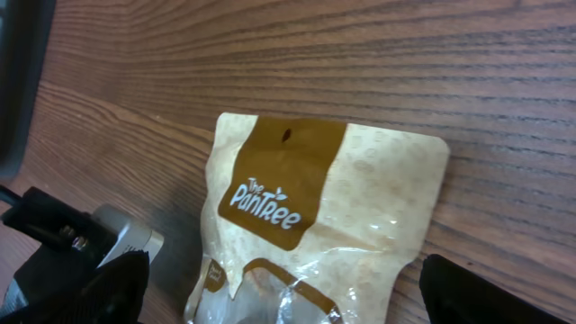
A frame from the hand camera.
Measure how far the packet at 325,185 is from the gripper's fingertips. In centimetres, please.
Answer: ~7.1 centimeters.
What side-to-side motion aligns the claw with the label at 271,201 in centimetres?
Answer: Left: 0.8 centimeters.
Give me the range from the camera to the label at 271,201. In centimetres, please.
Answer: ~17.0 centimeters.
